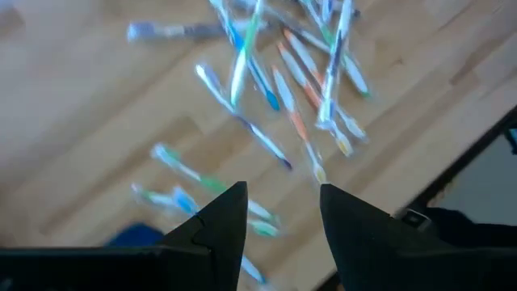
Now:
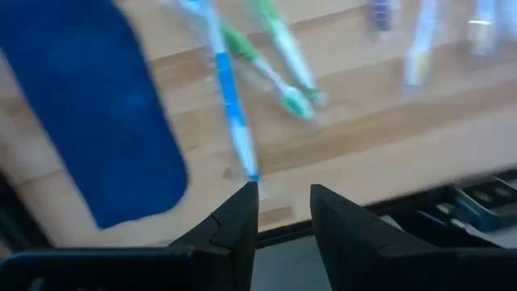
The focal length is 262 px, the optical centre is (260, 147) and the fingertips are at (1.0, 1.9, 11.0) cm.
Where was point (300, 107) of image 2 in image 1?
[268, 231]
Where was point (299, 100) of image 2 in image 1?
[266, 229]
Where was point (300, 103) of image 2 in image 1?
[268, 230]
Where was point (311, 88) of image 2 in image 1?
[269, 218]
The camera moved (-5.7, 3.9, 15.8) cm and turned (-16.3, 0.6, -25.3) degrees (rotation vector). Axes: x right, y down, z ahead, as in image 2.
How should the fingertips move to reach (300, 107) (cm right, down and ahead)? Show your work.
Match in image 1: (268, 231)
Lens distortion: small
With the camera's turn undone = (268, 231) rotated by (16.3, -0.6, 25.3) degrees = (246, 151)
Shift in x = 246 - 300 = -54 px
Pixels from centre = 246 - 260 = -14 px
Depth = (focal length · move right - pixels from centre · move ahead) / shift = (262 · (-5.7) - (-14) · 15.8) / (-54) = (-1493.4 - (-221.2)) / (-54) = -1272.2 / (-54) = 23.6 cm
Right of the camera = (x - centre x) · depth / focal length = (300 - 260) · 23.6 / 262 = 3.6 cm
Down from the camera = (y - centre y) · depth / focal length = (107 - 147) · 23.6 / 262 = -3.6 cm
Offset = (right, down, depth) - fingertips = (3.6, -3.6, 23.6) - (1.0, 1.9, 11.0) = (2.6, -5.5, 12.6) cm
Between the fingers? no
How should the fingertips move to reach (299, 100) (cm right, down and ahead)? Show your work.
Match in image 1: (266, 229)
Lens distortion: small
With the camera's turn undone = (266, 229) rotated by (16.3, -0.6, 25.3) degrees = (245, 149)
Shift in x = 245 - 299 = -54 px
Pixels from centre = 245 - 260 = -15 px
Depth = (focal length · move right - pixels from centre · move ahead) / shift = (262 · (-5.7) - (-15) · 15.8) / (-54) = (-1493.4 - (-237)) / (-54) = -1256.4 / (-54) = 23.3 cm
Right of the camera = (x - centre x) · depth / focal length = (299 - 260) · 23.3 / 262 = 3.5 cm
Down from the camera = (y - centre y) · depth / focal length = (100 - 147) · 23.3 / 262 = -4.2 cm
Offset = (right, down, depth) - fingertips = (3.5, -4.2, 23.3) - (1.0, 1.9, 11.0) = (2.5, -6.1, 12.3) cm
Between the fingers? no
